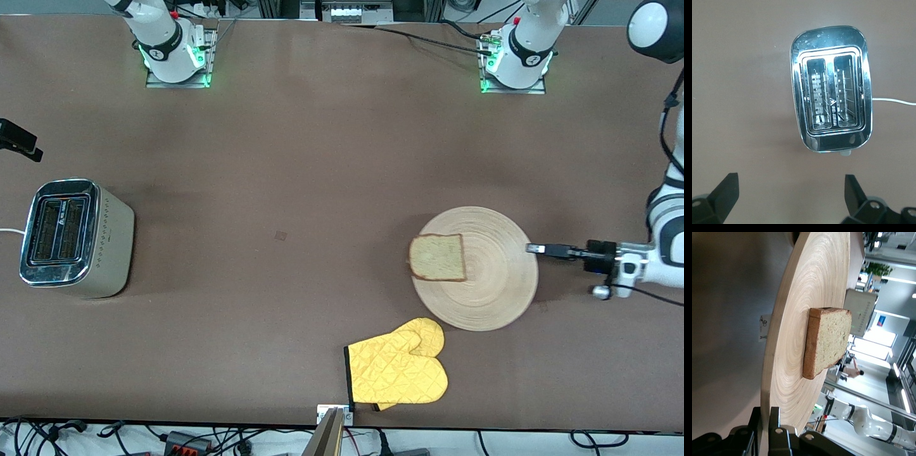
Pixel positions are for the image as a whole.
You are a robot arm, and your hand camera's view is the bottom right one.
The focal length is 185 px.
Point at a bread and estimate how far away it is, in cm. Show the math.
Pixel: (826, 342)
Opposite edges: (823, 369), (831, 308)
Size in pixels = √((831 − 823)² + (369 − 308)²) = 62 px
True size ≈ 9.4 cm
Distance from the camera = focal length × true size / size in pixels = 185 × 9.4 / 62 = 28.0 cm
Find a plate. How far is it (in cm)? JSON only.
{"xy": [788, 341], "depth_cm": 19.9}
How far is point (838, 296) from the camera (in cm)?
31.0
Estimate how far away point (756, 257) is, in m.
0.219
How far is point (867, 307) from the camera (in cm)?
101.6
